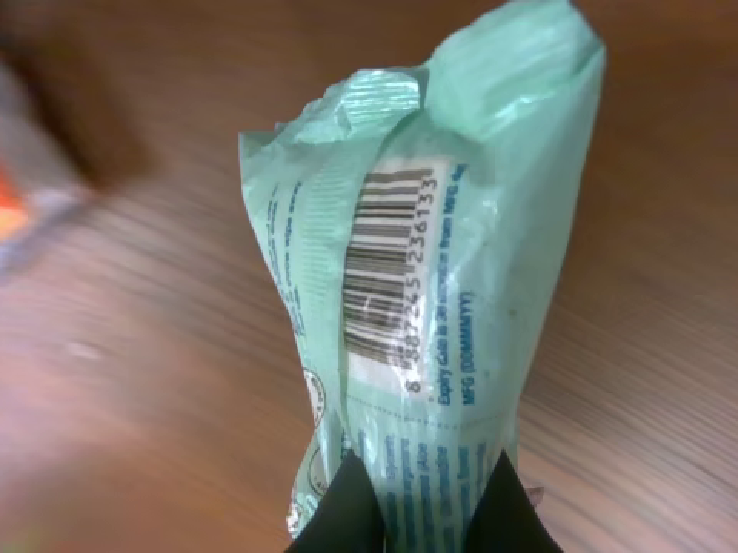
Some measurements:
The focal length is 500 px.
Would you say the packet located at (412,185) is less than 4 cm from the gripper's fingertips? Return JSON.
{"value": false}
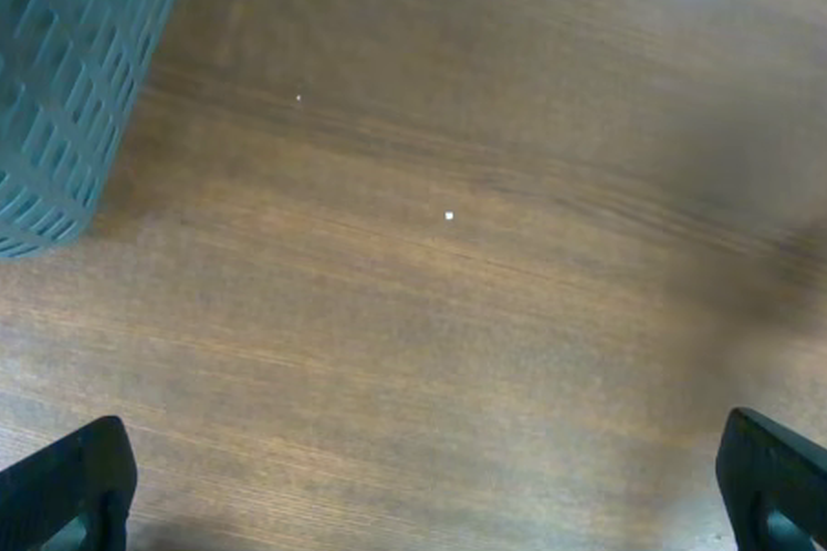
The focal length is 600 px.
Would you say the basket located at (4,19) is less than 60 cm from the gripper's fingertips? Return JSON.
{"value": true}
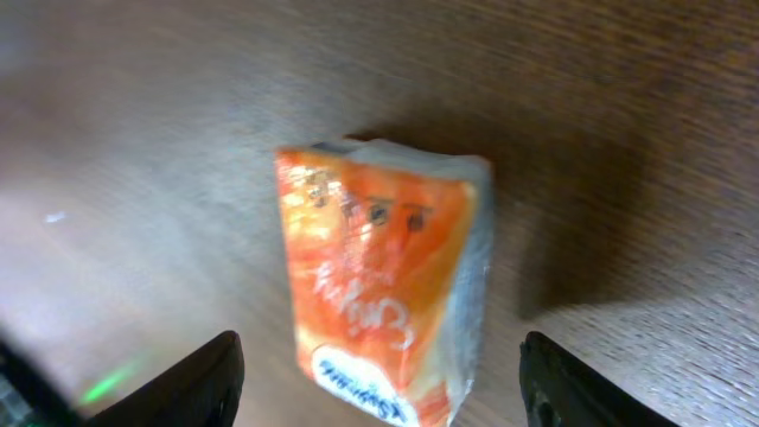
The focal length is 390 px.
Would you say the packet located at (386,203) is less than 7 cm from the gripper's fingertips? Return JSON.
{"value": true}
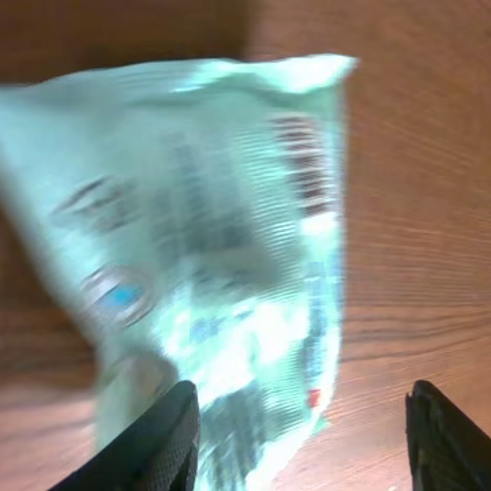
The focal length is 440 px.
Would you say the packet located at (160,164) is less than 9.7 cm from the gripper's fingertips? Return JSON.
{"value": true}
